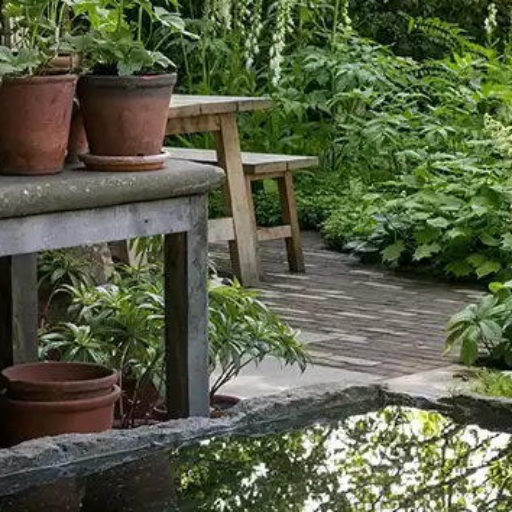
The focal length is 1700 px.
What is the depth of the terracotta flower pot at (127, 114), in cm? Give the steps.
Opposite edges: (77, 90), (173, 90)
Real size ~ 24.0 cm
Size in the image = 173 - 77 = 96 px
Depth = focal length * real size / size in the image = 1700 * 24.0 / 96 = 425.0 cm
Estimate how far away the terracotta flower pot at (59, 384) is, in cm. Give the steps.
Opposite edges: (2, 381), (118, 381)
Real size ~ 29.9 cm
Size in the image = 118 - 2 = 116 px
Depth = focal length * real size / size in the image = 1700 * 29.9 / 116 = 438.2 cm
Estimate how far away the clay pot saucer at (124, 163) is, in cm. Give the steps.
Opposite edges: (81, 163), (166, 162)
Real size ~ 21.2 cm
Size in the image = sqrt((166 - 81)**2 + (163 - 162)**2) = 85 px
Depth = focal length * real size / size in the image = 1700 * 21.2 / 85 = 424.0 cm
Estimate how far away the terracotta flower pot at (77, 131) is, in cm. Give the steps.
Opposite edges: (76, 104), (68, 165)
Real size ~ 15.7 cm
Size in the image = sqrt((76 - 68)**2 + (165 - 104)**2) = 62 px
Depth = focal length * real size / size in the image = 1700 * 15.7 / 62 = 430.5 cm
